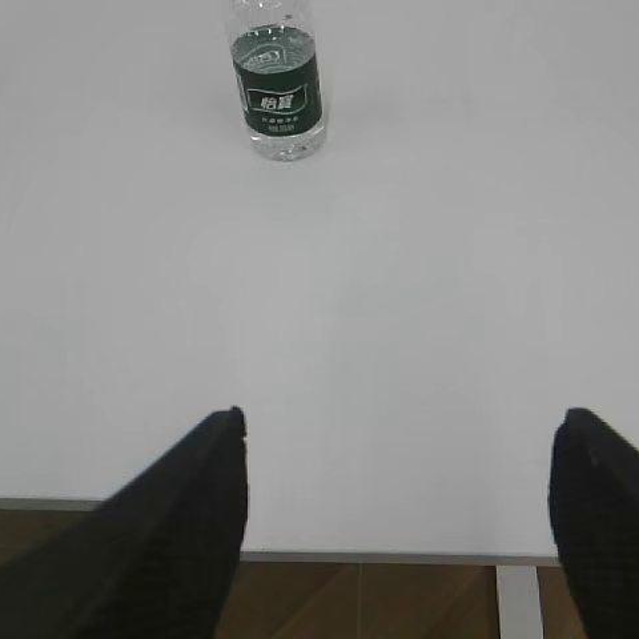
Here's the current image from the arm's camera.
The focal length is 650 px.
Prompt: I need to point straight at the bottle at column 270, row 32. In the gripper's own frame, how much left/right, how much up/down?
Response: Move 7.7 cm left and 5.1 cm up.

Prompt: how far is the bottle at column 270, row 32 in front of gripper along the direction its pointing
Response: Something like 37.9 cm.

